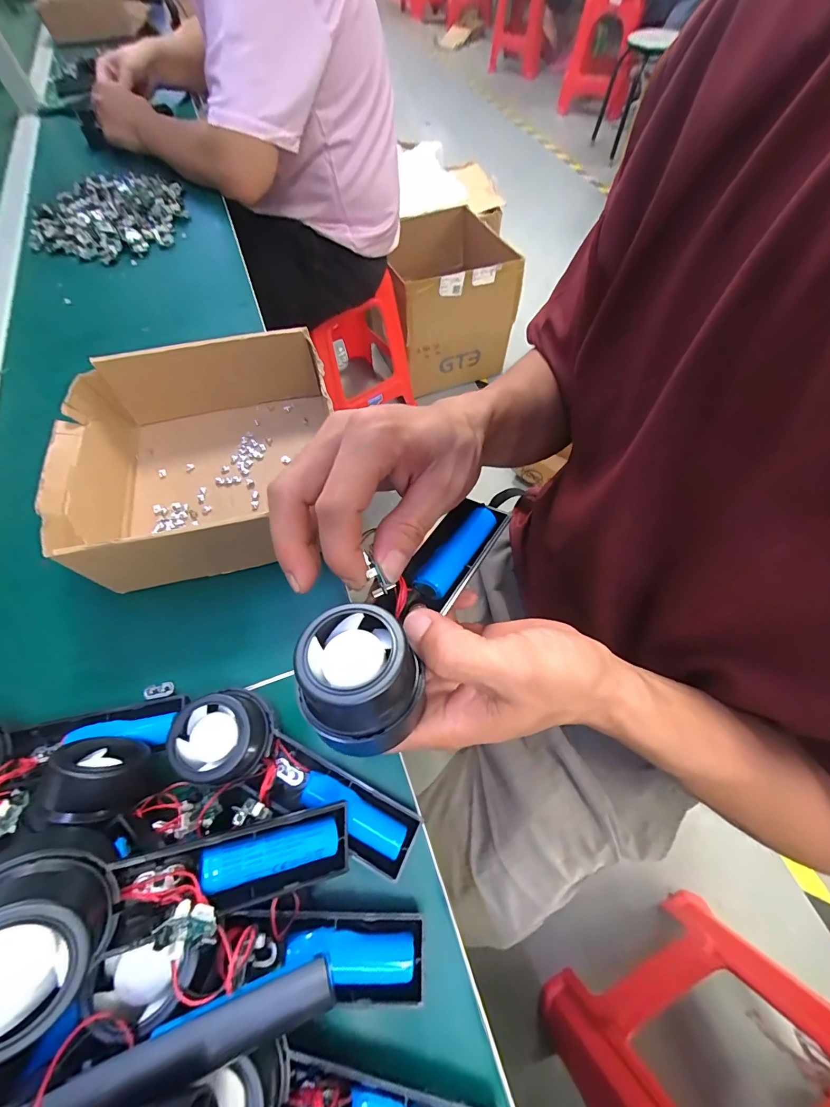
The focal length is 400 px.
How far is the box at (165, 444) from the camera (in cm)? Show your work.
Endpoints: (54, 424), (321, 424)
Real size ≈ 23.7 cm
Size in pixels = 321 - 54 = 267 px
Depth = focal length * real size / size in pixels = 400 * 23.7 / 267 = 35.5 cm
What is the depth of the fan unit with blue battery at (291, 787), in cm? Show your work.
Endpoints: (176, 715), (417, 830)
Real size ≈ 16.6 cm
Size in pixels = sqrt((417 - 176)^2 + (830 - 715)^2) = 267 px
Depth = focal length * real size / size in pixels = 400 * 16.6 / 267 = 24.9 cm
